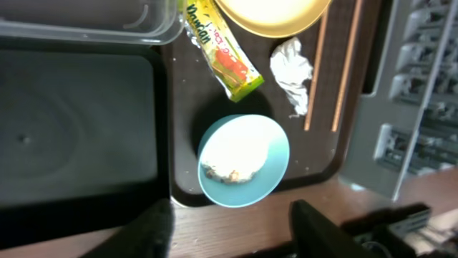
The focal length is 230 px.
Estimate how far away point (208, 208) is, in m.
0.333
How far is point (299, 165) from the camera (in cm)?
37.3
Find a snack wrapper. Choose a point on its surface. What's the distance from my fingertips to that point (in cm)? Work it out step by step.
Where the fingertips would meet: pixel (228, 212), depth ≈ 9.5 cm
Snack wrapper: pixel (239, 77), depth ≈ 27.9 cm
Forward = object depth - fingertip depth = 27.9 - 9.5 = 18.4 cm
Right of the fingertips ≈ 1.2 cm
Down from the fingertips ≈ -9.6 cm
Straight-line distance = √(forward² + right² + down²) = √(18.4² + 1.2² + (-9.6)²) = 20.8 cm
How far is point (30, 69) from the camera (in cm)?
20.9
